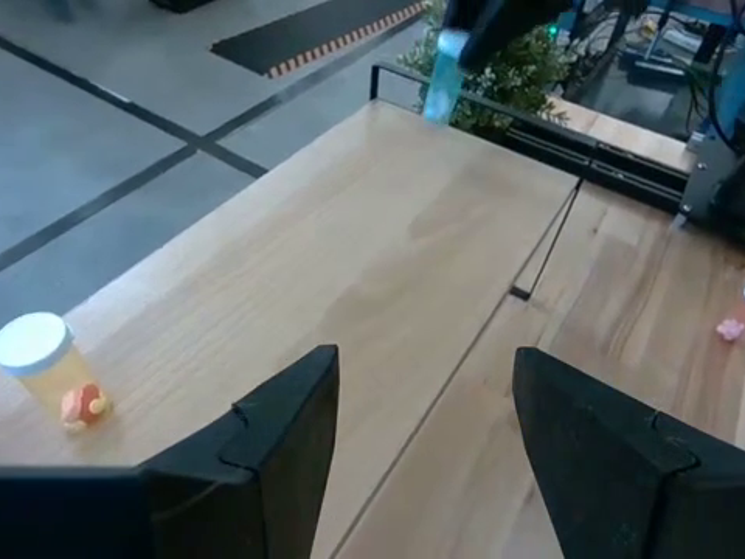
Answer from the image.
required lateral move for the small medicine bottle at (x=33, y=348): left
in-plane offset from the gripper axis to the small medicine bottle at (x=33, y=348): 15.2 cm left and 3.7 cm down
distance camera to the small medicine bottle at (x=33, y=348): 19.8 cm
